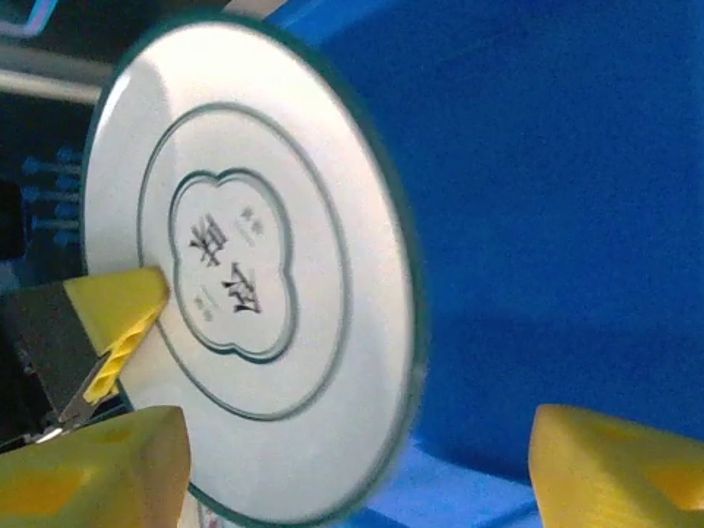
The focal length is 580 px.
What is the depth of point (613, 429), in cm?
8.0
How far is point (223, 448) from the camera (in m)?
0.22
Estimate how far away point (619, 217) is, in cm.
23.5
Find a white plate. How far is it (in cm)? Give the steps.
Position in the image: (236, 176)
Endpoints: (181, 23), (329, 519)
Span in the image = sqrt((329 - 181)^2 + (519 - 23)^2) = 518 px
Actual span: about 16.8 cm
Depth = focal length * actual span / span in the image = 580 * 16.8 / 518 = 18.8 cm
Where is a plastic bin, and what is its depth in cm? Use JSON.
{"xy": [574, 44], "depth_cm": 25.4}
